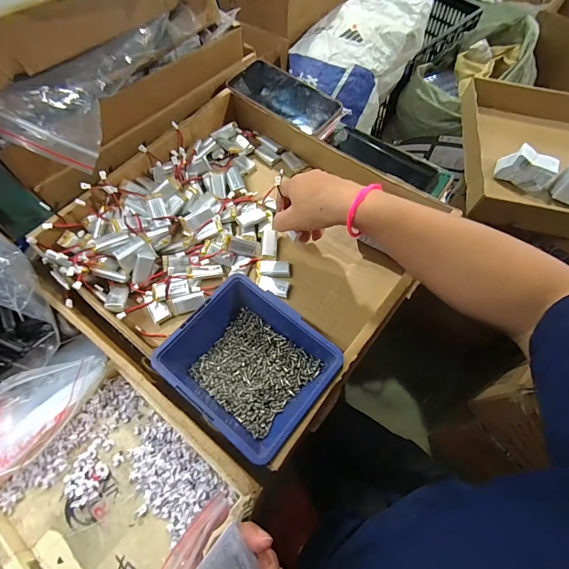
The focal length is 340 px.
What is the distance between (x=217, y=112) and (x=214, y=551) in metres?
0.51

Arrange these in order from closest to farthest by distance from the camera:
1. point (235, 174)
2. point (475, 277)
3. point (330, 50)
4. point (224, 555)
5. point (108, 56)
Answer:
point (224, 555)
point (475, 277)
point (108, 56)
point (235, 174)
point (330, 50)

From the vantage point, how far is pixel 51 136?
35.4 cm

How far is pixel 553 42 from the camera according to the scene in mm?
1142

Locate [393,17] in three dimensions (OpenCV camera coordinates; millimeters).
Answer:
(325, -801, 1033)

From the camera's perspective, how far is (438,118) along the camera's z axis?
3.742 feet

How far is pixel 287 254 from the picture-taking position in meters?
0.44

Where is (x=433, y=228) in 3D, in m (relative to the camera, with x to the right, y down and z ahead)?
(0.124, -0.046, 0.287)

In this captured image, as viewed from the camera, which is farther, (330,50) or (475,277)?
(330,50)

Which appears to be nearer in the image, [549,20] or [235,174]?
[235,174]

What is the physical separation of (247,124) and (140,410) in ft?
1.40

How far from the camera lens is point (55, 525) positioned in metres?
0.31

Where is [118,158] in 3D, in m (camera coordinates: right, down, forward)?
(-0.232, -0.176, 0.483)

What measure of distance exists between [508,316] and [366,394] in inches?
33.54

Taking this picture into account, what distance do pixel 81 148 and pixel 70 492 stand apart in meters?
0.34

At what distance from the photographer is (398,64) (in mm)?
1101

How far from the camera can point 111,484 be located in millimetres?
320

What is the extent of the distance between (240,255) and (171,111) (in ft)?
0.81

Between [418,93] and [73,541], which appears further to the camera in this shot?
[418,93]

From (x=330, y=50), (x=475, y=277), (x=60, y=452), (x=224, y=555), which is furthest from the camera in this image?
(x=330, y=50)

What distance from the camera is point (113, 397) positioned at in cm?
35.1

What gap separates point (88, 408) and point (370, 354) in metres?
0.88

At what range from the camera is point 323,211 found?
0.33 meters
